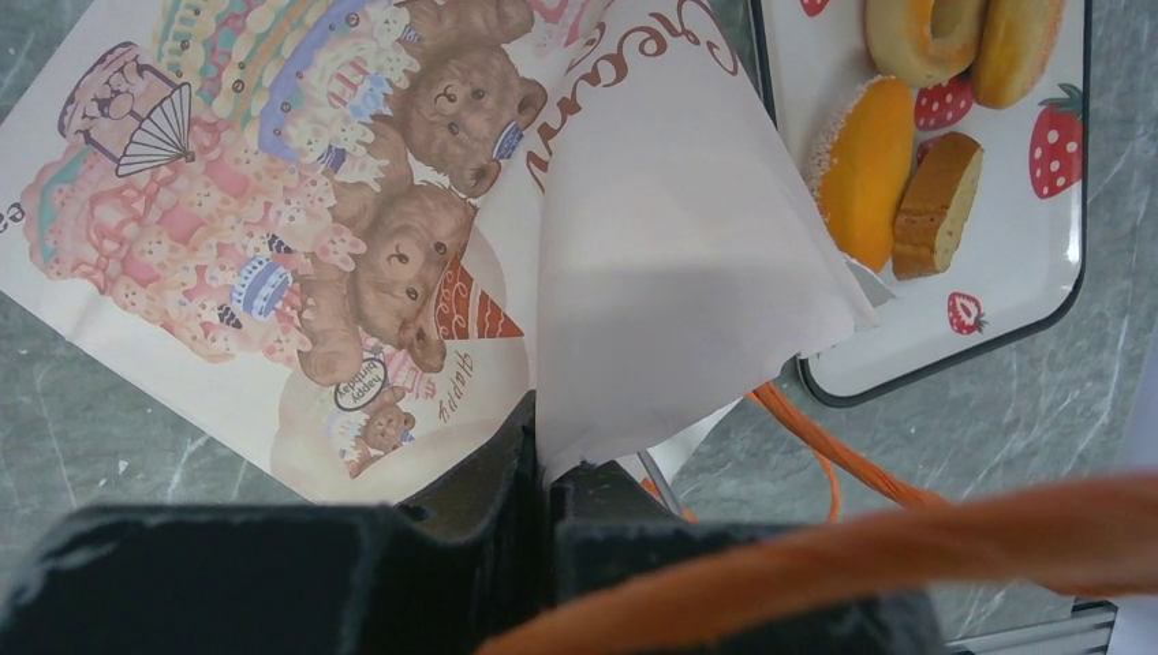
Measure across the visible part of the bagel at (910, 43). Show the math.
Actual size: about 6.6 cm
Edge pixels: (867, 43), (978, 43)
Apparent size = 978 - 867 = 111 px
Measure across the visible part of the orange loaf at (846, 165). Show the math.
Actual size: about 5.4 cm
Edge pixels: (813, 158), (906, 179)
Apparent size = sqrt((906 - 813)^2 + (179 - 158)^2) = 95 px
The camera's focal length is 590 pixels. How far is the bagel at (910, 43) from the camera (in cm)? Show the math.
Distance = focal length * actual size / apparent size = 590 * 6.6 / 111 = 35.1 cm
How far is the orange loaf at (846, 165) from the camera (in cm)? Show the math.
Distance = focal length * actual size / apparent size = 590 * 5.4 / 95 = 33.5 cm
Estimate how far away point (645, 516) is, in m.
0.074
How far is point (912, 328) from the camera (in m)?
0.438
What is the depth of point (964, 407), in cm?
47.7
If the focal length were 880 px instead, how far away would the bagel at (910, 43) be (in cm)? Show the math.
Distance = focal length * actual size / apparent size = 880 * 6.6 / 111 = 52.3 cm
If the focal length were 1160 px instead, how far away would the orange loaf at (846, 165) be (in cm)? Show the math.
Distance = focal length * actual size / apparent size = 1160 * 5.4 / 95 = 65.9 cm
